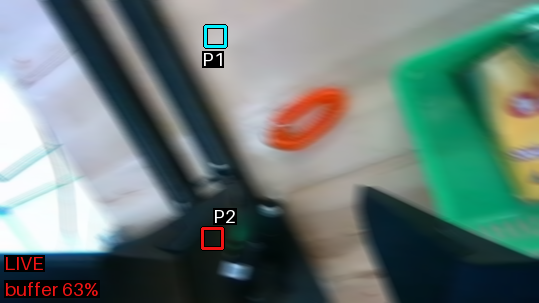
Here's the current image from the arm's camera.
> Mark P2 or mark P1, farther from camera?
Looks like mark P1.
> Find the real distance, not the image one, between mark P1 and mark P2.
Around 16.8 cm.
